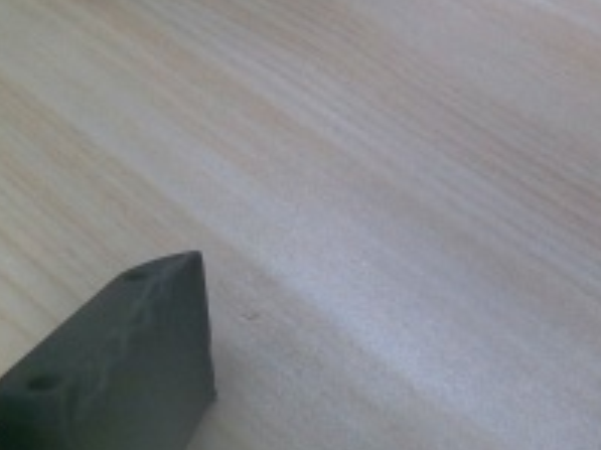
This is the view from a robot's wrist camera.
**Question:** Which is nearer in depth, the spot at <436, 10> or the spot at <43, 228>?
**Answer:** spot at <43, 228>

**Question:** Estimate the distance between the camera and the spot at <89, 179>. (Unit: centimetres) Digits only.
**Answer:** 13.5

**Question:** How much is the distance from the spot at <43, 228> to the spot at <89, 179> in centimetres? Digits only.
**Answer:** 1.2

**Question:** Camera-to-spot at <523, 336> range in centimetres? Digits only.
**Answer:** 11.0

